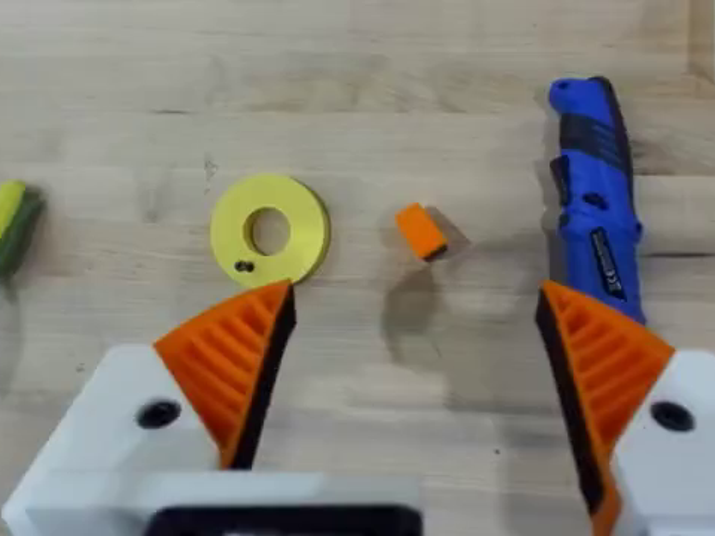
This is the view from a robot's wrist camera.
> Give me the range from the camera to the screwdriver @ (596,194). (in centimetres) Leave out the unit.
36.1
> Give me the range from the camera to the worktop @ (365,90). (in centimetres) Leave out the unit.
43.0
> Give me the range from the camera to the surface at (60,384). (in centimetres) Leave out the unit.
46.7
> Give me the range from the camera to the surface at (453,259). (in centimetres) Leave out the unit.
41.5
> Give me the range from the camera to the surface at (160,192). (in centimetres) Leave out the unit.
45.7
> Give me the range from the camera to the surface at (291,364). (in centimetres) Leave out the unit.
43.4
